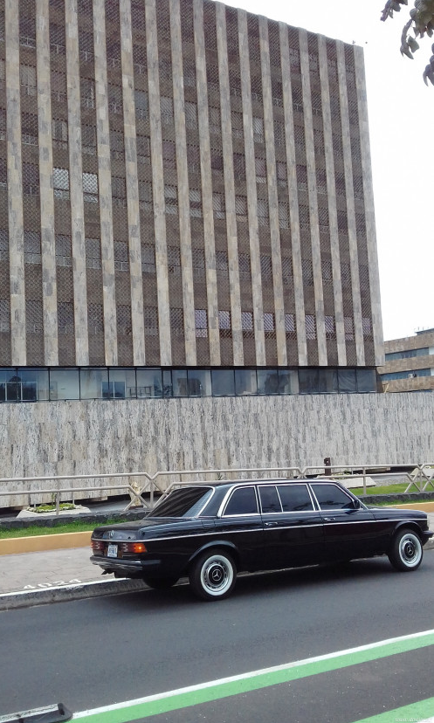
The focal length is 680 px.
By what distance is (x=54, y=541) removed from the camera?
13230 millimetres

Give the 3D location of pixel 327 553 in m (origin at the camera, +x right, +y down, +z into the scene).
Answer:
(1.65, 2.87, 10.20)

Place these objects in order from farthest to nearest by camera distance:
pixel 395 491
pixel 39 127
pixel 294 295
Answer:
pixel 294 295 > pixel 39 127 > pixel 395 491

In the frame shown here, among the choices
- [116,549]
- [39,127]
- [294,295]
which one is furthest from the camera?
[294,295]

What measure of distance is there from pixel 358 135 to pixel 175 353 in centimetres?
1916

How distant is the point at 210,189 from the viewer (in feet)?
122

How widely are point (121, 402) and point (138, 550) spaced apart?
2395 centimetres

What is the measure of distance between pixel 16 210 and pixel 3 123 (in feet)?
14.1

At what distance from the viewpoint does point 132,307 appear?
34.7 m

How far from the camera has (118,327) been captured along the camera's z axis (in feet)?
113

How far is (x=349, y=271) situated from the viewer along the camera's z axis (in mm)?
41696

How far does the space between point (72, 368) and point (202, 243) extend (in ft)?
32.1

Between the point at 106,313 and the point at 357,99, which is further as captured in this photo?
the point at 357,99

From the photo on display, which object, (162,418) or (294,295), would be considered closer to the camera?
(162,418)

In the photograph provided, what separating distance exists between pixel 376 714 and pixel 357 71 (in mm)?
44695

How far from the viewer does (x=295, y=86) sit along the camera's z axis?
1615 inches

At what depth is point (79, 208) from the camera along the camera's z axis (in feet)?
111

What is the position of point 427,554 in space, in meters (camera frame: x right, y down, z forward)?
(4.00, 3.67, 12.94)

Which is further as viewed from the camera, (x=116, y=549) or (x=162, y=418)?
(x=162, y=418)

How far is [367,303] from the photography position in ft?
138

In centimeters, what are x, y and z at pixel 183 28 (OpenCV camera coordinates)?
(-183, -1837, 3757)

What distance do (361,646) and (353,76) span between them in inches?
1685

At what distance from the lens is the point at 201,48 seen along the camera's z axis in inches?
1492
